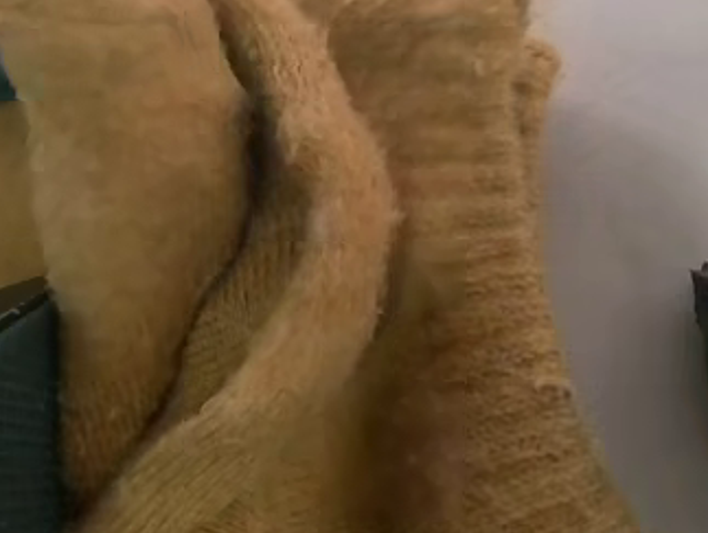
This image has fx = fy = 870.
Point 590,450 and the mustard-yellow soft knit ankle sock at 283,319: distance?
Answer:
0.035 m.
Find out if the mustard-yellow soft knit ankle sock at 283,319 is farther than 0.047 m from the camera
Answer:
Yes.
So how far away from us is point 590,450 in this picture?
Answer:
0.090 m.
